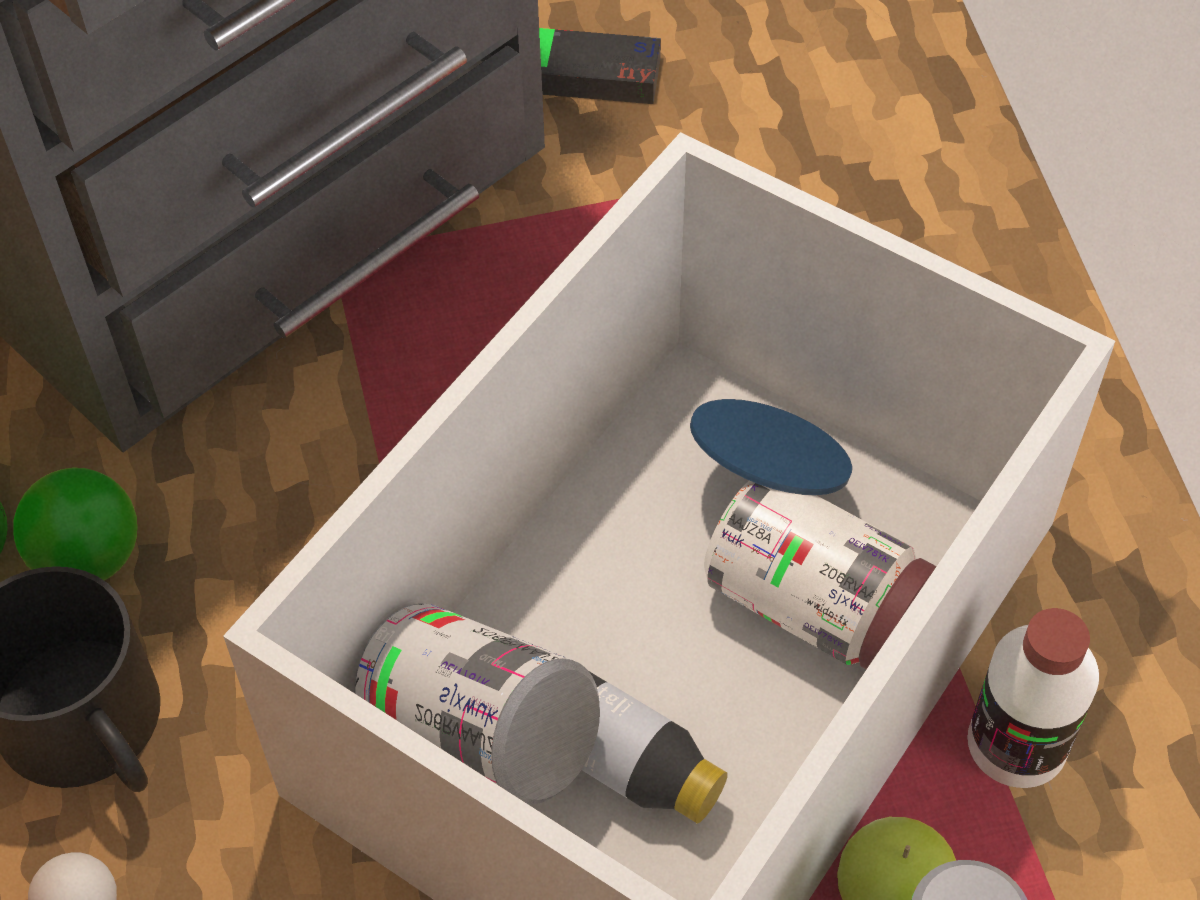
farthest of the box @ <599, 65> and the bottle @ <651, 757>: box
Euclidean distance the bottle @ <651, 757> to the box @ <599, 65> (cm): 52.7
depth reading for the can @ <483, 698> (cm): 90.5
